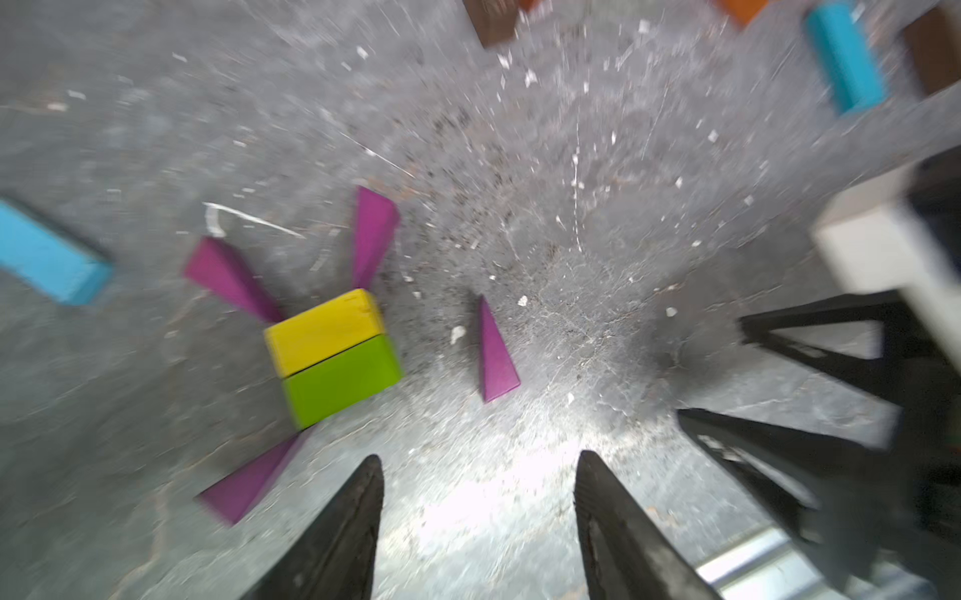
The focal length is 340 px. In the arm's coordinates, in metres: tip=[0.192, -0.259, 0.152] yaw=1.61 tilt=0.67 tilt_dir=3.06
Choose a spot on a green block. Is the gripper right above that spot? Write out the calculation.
Green block: pixel (342, 379)
Going straight down, the gripper lands at: (461, 407)
Gap right in the image: about -0.071 m
Gap up in the image: about 0.020 m
Image right, in the arm's axes = (cos(yaw), sin(yaw)) = (cos(1.61), sin(1.61)) = (-0.039, 0.999)
Image up, in the arm's axes = (-sin(yaw), cos(yaw)) = (-0.999, -0.039)
Move = gap right * image right + gap up * image up = -0.071 * (-0.039, 0.999) + 0.020 * (-0.999, -0.039) = (-0.017, -0.072) m
Goal = tip + move = (0.192, -0.259) + (-0.017, -0.072) = (0.175, -0.331) m
Length of the move = sqrt((-0.017)^2 + (-0.072)^2) = 0.074 m
Lined up (within 0.02 m)? 0.074 >= 0.02, so no
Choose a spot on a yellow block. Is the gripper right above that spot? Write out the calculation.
Yellow block: pixel (326, 330)
Going straight down, the gripper lands at: (461, 407)
Gap right in the image: about -0.082 m
Gap up in the image: about 0.046 m
Image right, in the arm's axes = (cos(yaw), sin(yaw)) = (cos(1.61), sin(1.61)) = (-0.039, 0.999)
Image up, in the arm's axes = (-sin(yaw), cos(yaw)) = (-0.999, -0.039)
Move = gap right * image right + gap up * image up = -0.082 * (-0.039, 0.999) + 0.046 * (-0.999, -0.039) = (-0.043, -0.084) m
Goal = tip + move = (0.192, -0.259) + (-0.043, -0.084) = (0.149, -0.343) m
Length of the move = sqrt((-0.043)^2 + (-0.084)^2) = 0.094 m
Lined up (within 0.02 m)? 0.094 >= 0.02, so no
